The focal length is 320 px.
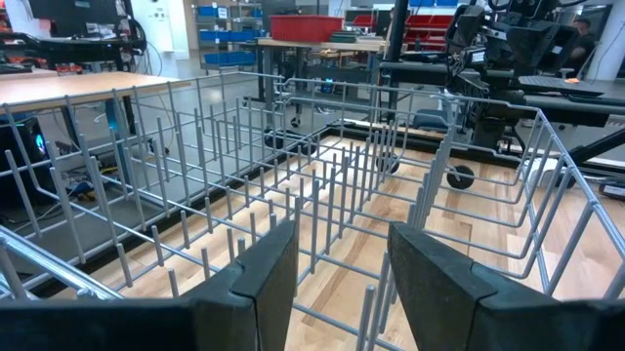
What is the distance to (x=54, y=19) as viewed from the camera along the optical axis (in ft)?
7.123

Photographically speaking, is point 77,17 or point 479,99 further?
point 77,17

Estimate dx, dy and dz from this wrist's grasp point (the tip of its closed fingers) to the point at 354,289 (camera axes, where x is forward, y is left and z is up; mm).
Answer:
(211, -29, -93)

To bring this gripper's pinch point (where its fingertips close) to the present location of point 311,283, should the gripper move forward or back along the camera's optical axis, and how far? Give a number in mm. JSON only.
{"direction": "forward", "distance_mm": 218}

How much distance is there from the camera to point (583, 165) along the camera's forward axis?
63.7cm

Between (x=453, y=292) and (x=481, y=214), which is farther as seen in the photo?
(x=481, y=214)

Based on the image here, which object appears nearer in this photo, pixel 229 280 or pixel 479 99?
pixel 229 280

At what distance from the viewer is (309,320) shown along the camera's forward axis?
0.938 ft

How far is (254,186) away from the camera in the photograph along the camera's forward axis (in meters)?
0.519

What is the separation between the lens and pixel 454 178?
0.537 metres

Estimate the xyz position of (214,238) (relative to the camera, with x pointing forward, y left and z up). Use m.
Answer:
(0.394, 0.126, -0.075)

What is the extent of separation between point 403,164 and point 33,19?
2.813m

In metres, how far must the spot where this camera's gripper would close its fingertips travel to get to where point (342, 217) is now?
0.313

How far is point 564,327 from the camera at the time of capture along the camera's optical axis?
0.134 ft

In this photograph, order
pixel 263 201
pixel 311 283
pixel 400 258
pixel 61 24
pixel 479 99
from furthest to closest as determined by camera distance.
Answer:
pixel 61 24 → pixel 479 99 → pixel 263 201 → pixel 311 283 → pixel 400 258

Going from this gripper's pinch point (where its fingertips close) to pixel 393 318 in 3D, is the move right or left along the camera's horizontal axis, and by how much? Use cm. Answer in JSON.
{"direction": "right", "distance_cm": 6.1}

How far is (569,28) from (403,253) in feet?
1.727

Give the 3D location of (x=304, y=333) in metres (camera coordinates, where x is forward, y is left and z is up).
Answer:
(0.273, 0.010, -0.135)

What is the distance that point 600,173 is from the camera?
60.5cm

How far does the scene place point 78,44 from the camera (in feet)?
7.428

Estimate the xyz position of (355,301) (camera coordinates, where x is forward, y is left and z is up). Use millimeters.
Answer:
(307, -39, -120)

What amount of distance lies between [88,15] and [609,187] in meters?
3.078

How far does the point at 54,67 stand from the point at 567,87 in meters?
3.120

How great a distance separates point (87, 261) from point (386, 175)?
43.6 cm

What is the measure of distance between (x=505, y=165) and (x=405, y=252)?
62.6 centimetres

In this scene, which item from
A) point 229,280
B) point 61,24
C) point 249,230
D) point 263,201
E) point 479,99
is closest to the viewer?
point 229,280

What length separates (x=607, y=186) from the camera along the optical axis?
0.549 metres
